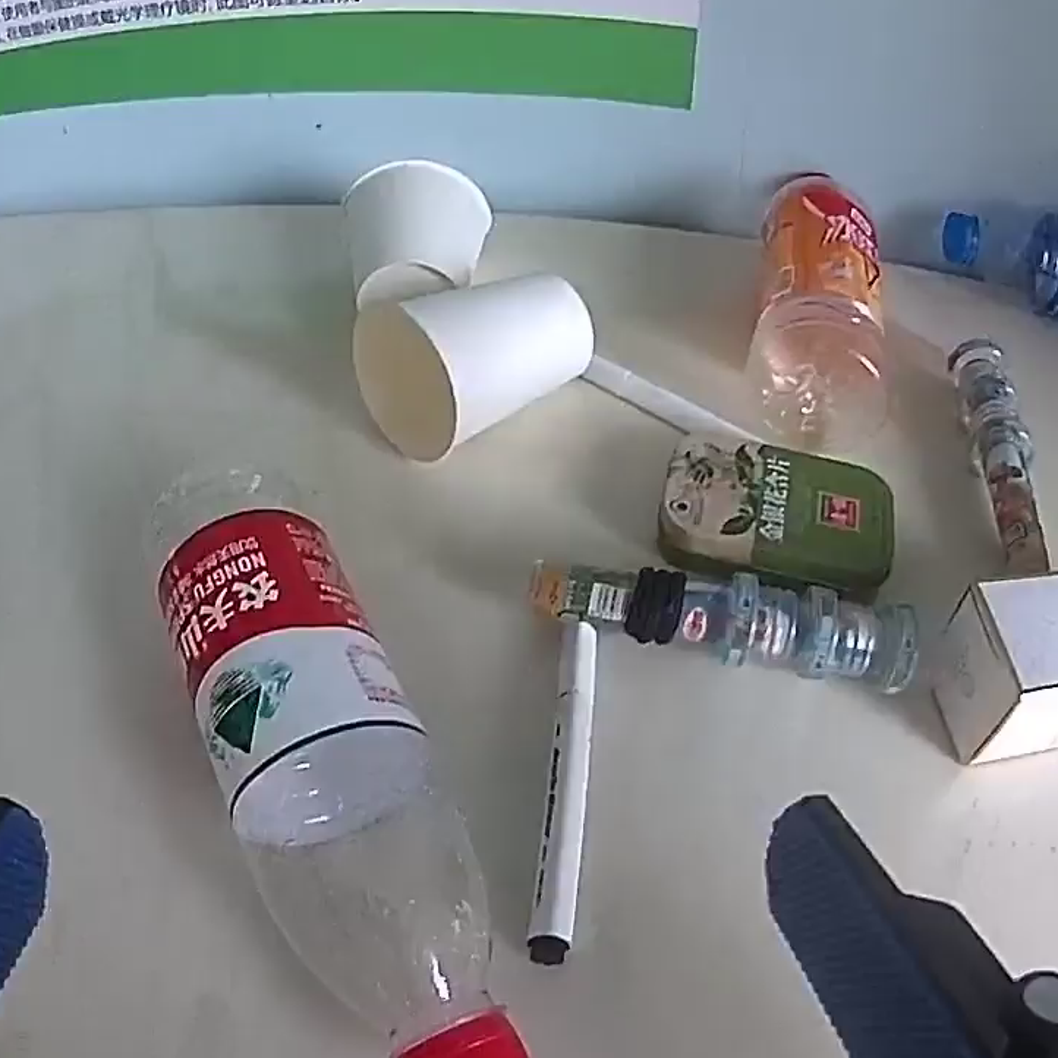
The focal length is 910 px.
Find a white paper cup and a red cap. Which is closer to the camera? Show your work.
White paper cup: pixel (456, 361), depth ≈ 33.3 cm
Red cap: pixel (479, 1055), depth ≈ 19.5 cm
Compare the depths: 19.5 < 33.3
Answer: red cap
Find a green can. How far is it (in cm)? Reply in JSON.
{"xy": [756, 507], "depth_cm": 32.5}
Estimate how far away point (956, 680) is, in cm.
27.3
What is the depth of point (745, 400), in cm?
39.9
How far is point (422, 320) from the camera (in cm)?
33.7
